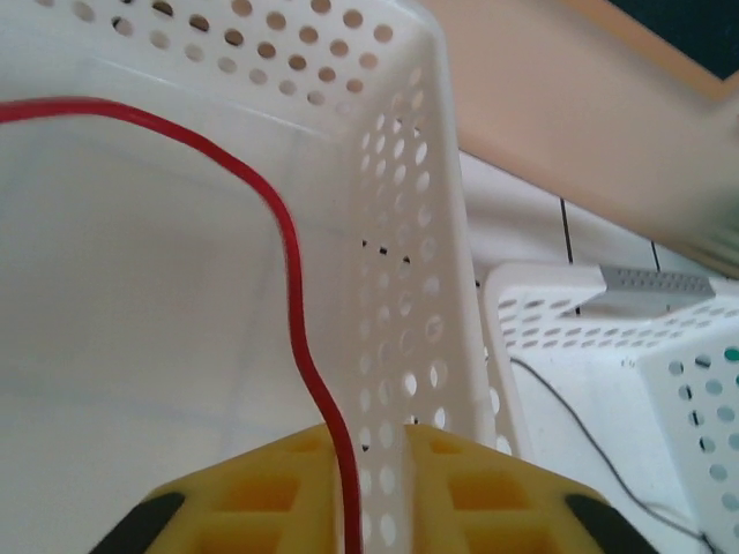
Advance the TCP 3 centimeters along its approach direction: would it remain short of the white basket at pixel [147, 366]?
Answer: Yes
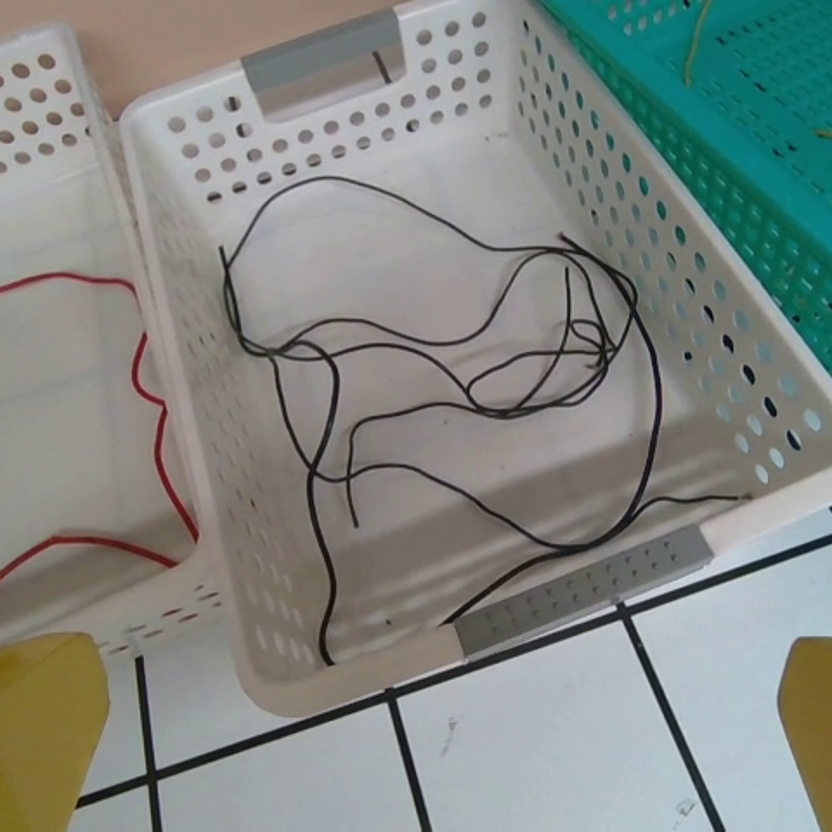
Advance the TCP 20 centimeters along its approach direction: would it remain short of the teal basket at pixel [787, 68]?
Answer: Yes
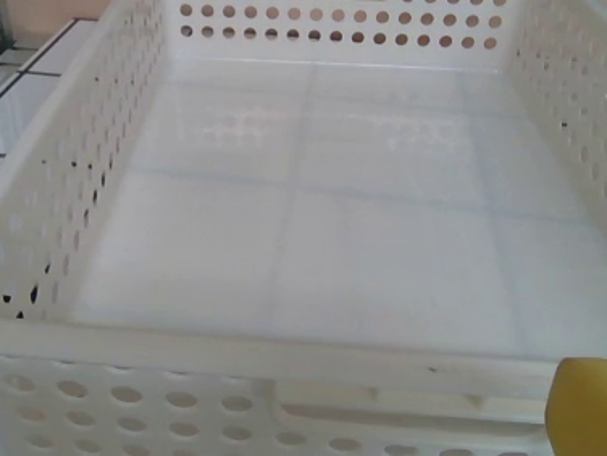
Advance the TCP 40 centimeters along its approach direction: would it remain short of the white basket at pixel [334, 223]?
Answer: No
